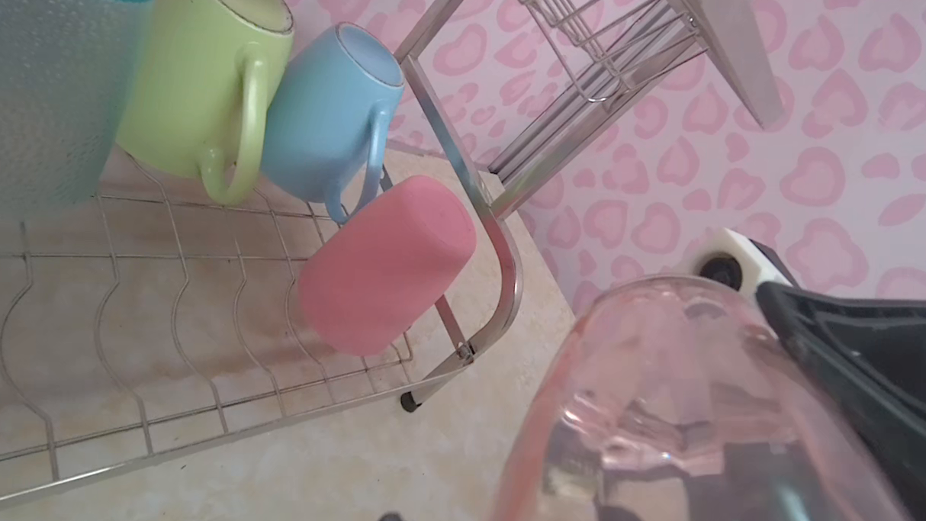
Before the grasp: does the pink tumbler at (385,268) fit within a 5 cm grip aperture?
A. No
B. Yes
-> A. No
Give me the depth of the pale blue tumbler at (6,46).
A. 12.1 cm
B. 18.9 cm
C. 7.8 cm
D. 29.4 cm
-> B. 18.9 cm
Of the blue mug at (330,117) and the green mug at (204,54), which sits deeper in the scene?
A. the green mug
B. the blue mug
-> B. the blue mug
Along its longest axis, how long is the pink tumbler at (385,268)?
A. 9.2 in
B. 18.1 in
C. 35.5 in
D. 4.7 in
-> D. 4.7 in
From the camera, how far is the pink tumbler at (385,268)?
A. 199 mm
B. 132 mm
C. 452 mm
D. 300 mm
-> D. 300 mm
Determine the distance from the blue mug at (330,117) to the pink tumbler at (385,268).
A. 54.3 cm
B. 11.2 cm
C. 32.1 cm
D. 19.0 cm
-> B. 11.2 cm
